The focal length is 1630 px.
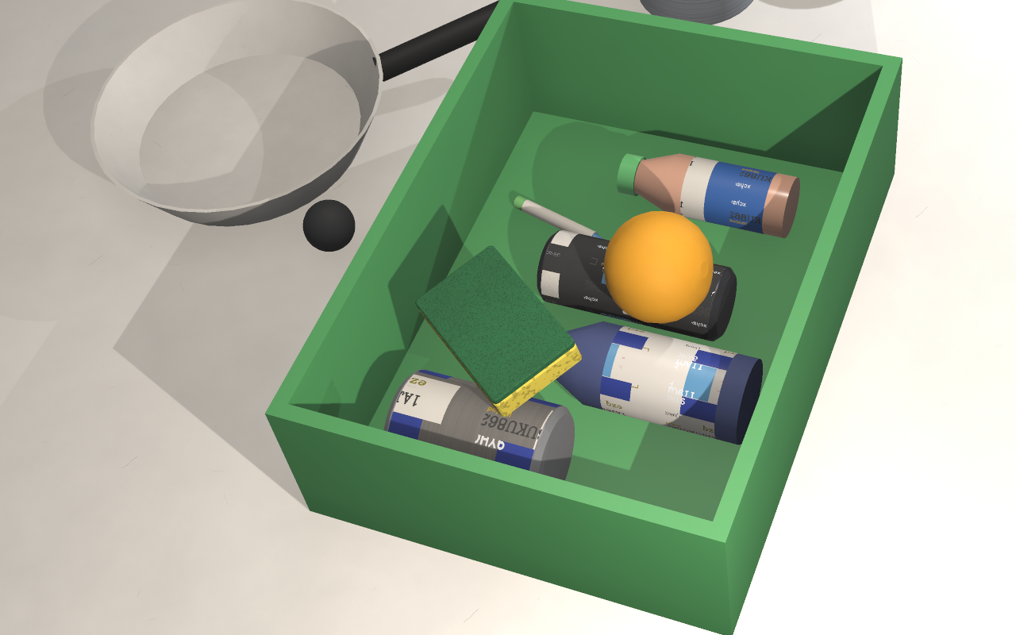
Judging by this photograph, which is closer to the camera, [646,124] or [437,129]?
[437,129]

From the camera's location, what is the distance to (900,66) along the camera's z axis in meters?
1.128

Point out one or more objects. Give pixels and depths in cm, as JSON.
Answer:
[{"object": "ball", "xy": [329, 225], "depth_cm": 122.5}, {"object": "pan", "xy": [250, 106], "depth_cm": 135.9}]

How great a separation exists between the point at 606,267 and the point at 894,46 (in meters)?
0.379

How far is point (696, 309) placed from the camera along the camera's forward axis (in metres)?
1.115

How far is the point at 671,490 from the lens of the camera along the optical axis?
1082mm

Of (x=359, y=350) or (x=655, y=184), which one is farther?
(x=655, y=184)

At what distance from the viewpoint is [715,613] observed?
99.8 centimetres

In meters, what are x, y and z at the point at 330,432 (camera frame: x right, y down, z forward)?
(-0.109, 0.071, 1.006)

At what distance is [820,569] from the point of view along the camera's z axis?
1.035 m

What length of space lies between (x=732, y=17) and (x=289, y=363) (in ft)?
1.546

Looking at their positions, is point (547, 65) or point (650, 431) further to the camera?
point (547, 65)

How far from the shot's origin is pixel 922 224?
3.907ft

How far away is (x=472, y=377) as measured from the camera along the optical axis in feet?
3.420

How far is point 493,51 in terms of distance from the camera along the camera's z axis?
1204mm

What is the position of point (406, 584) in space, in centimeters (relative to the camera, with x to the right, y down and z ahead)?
(-6.7, 17.5, 107.0)

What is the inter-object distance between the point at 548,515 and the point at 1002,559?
29.0cm

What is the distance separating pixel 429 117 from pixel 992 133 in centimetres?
44.1
